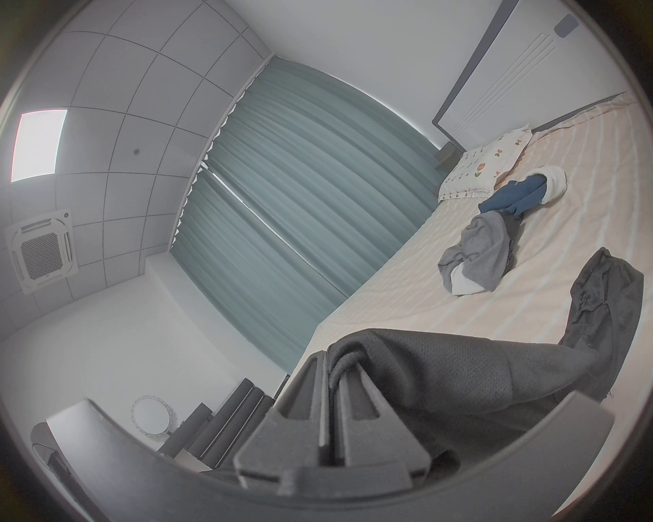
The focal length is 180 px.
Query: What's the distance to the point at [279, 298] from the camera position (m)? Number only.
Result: 2.056
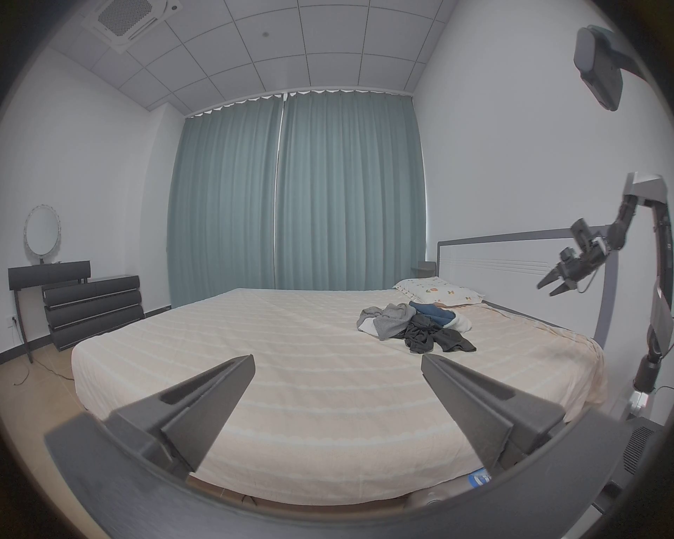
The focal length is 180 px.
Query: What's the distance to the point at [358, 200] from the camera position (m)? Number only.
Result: 1.897
